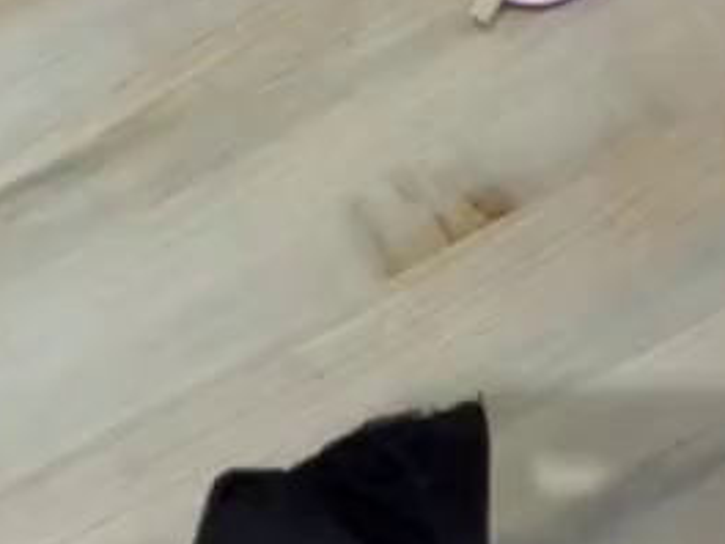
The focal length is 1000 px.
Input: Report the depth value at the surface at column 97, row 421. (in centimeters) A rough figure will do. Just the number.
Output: 51
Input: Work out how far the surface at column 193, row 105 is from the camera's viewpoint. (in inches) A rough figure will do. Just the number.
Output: 21
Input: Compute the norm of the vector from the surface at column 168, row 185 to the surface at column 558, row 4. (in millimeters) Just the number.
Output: 216
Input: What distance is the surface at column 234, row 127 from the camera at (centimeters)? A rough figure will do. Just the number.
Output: 53
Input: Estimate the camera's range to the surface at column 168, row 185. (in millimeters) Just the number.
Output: 525
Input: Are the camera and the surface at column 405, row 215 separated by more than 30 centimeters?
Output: yes
